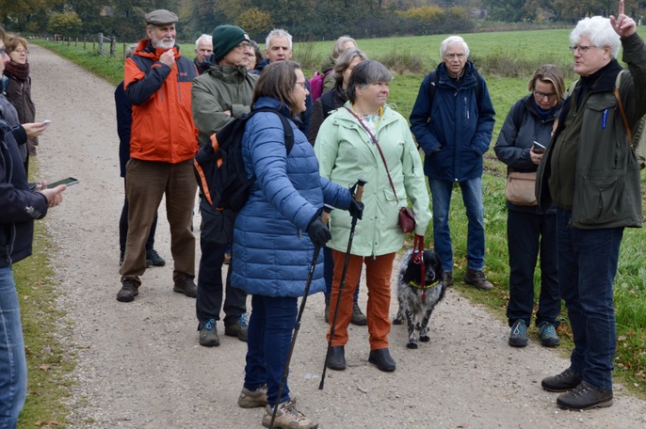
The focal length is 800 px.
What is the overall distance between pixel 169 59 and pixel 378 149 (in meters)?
2.05

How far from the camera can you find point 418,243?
5942 mm

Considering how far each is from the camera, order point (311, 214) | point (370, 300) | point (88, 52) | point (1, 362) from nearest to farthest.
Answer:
point (1, 362) < point (311, 214) < point (370, 300) < point (88, 52)

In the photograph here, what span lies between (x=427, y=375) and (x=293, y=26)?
218 feet

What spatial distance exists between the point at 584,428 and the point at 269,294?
2.07m

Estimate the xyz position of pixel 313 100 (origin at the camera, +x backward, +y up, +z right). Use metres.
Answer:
(-8.11, 1.17, -0.10)

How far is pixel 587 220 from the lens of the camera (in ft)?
16.1

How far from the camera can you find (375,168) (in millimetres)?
5645

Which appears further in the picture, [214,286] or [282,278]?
[214,286]

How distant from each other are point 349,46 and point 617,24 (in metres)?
3.50

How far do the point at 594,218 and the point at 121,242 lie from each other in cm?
462

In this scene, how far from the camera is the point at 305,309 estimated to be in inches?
276

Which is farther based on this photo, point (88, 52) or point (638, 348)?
point (88, 52)

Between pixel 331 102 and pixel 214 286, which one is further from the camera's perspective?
pixel 331 102

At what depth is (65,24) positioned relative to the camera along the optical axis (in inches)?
2309

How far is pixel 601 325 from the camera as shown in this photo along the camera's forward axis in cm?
507

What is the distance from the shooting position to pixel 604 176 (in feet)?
15.9

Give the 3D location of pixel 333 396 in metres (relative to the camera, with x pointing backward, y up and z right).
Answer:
(-5.20, -1.19, 0.07)

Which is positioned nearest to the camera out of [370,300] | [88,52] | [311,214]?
[311,214]

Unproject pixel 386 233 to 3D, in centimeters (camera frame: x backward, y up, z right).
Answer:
(-560, -13, 45)

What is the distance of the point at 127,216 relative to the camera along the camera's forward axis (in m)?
7.40

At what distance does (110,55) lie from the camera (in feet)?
131

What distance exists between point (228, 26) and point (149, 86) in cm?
82
